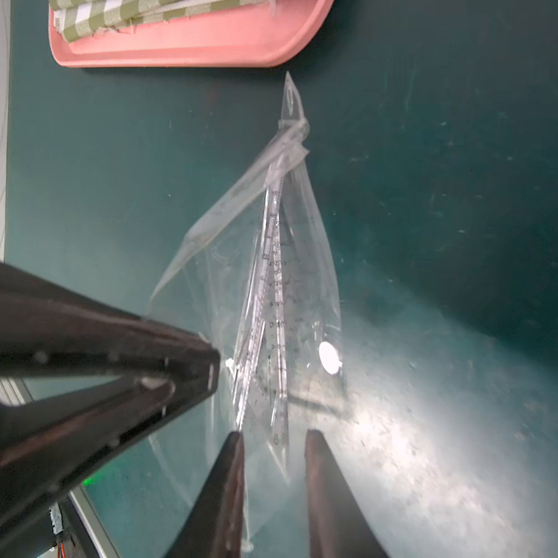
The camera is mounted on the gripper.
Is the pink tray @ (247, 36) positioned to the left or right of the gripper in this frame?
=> left
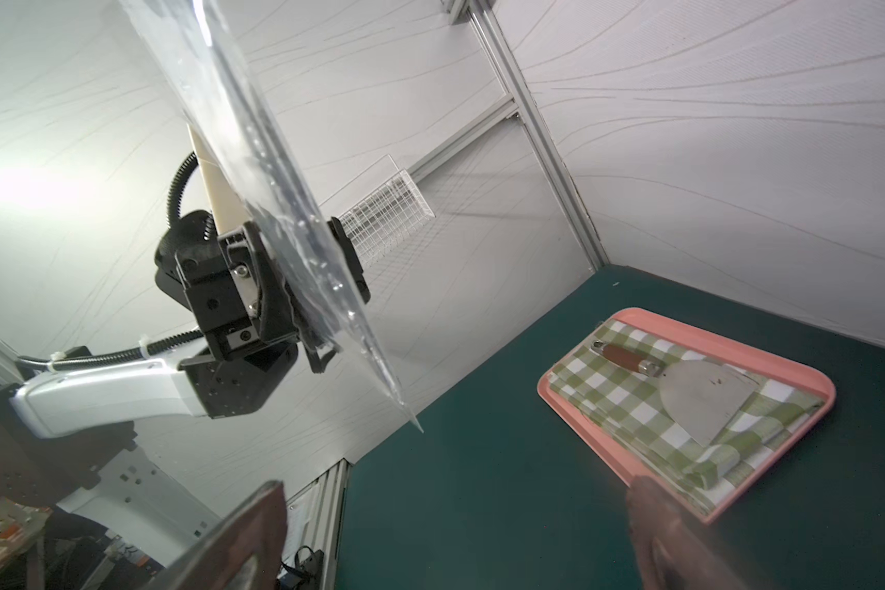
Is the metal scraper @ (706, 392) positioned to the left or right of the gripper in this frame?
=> right
